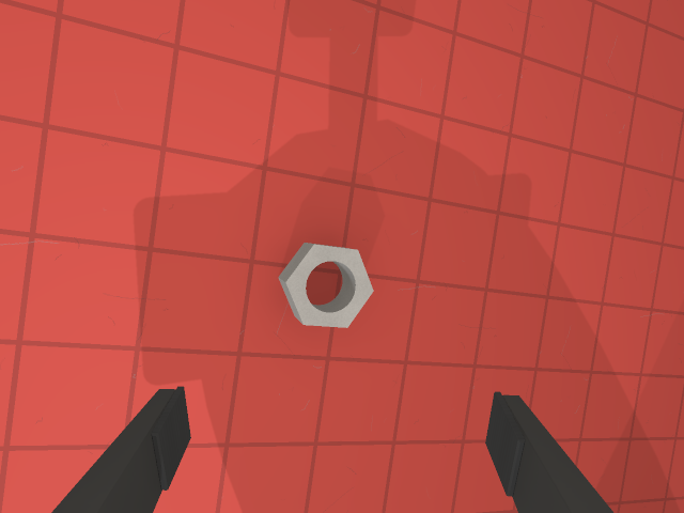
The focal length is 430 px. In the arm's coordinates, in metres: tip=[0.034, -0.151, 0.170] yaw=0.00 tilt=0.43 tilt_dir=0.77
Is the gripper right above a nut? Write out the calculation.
Nut: pixel (344, 299)
Where the gripper would land: (273, 324)
Gap right in the picture ≈ 0.034 m
Gap up in the picture ≈ 0.014 m
Picture right, in the arm's axes = (cos(yaw), sin(yaw)) = (cos(0.00), sin(0.00)) = (1.000, 0.000)
Picture up, in the arm's axes = (-sin(yaw), cos(yaw)) = (0.000, 1.000)
Move = gap right × picture right + gap up × picture up = 0.034 × (1.000, 0.000) + 0.014 × (0.000, 1.000) = (0.034, 0.014) m
Goal = tip + move = (0.034, -0.151) + (0.034, 0.014) = (0.068, -0.137) m
Length of the move = √(0.034² + 0.014²) = 0.037 m
Lined up (within 0.02 m)? 0.037 ≥ 0.02, so no
